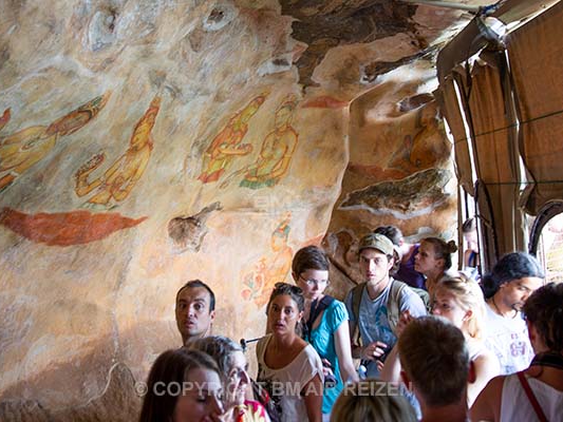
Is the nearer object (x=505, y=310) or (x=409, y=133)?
(x=505, y=310)

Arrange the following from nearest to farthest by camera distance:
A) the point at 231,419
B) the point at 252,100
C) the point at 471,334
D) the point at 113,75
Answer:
the point at 231,419 < the point at 471,334 < the point at 113,75 < the point at 252,100

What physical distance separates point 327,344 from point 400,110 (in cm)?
798

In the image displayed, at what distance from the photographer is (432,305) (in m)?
3.52

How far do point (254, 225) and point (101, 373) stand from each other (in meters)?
3.39

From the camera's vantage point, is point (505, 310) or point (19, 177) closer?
point (505, 310)

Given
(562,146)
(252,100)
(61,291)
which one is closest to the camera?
(562,146)

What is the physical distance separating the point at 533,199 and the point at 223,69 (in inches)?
136

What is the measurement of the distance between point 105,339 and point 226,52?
351 cm

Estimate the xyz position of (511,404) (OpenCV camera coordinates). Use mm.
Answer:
(900, 758, 2672)

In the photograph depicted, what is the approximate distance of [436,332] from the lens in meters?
2.47

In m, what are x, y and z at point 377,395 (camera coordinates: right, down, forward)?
(0.31, 0.59, 2.19)

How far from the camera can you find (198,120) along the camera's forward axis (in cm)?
754

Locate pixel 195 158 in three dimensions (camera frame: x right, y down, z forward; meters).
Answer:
(-1.02, -0.62, 8.08)

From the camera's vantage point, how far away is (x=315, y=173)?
1070 cm

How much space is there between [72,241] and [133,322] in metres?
1.65

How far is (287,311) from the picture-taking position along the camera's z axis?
384cm

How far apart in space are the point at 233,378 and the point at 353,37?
598cm

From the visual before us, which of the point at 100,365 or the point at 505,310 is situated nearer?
the point at 505,310

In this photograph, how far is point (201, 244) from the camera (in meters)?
9.26

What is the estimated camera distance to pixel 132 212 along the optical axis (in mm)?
7619

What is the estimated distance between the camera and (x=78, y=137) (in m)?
6.00

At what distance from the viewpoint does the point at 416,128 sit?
38.9ft
